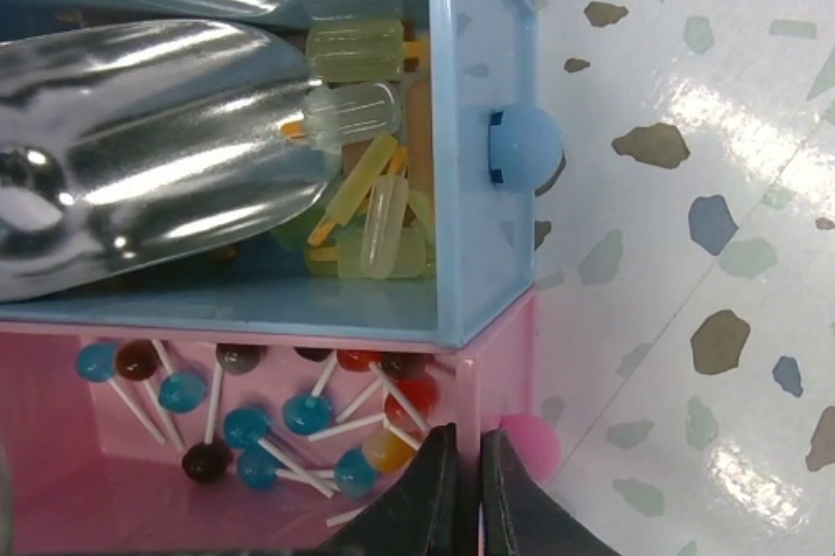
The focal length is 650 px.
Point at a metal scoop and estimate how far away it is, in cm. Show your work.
Position in the image: (104, 150)
Edges: (103, 27), (145, 265)
Size in pixels = sqrt((145 - 103)^2 + (265 - 27)^2) = 242 px
Real size ≈ 5.6 cm
Distance from the camera = focal length * real size / size in pixels = 650 * 5.6 / 242 = 15.0 cm
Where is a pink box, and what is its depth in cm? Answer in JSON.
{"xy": [96, 487], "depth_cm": 21.7}
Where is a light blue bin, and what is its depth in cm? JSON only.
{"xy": [474, 9], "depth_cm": 12.0}
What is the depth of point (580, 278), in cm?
18.5
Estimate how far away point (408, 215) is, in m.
0.17
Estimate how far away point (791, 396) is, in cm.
17.8
